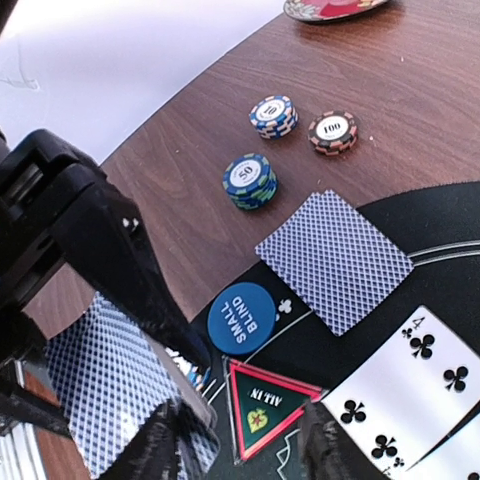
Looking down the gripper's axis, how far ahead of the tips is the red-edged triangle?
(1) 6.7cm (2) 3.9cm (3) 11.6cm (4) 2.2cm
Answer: 1
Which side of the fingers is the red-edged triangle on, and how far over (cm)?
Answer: Right: 1.7cm.
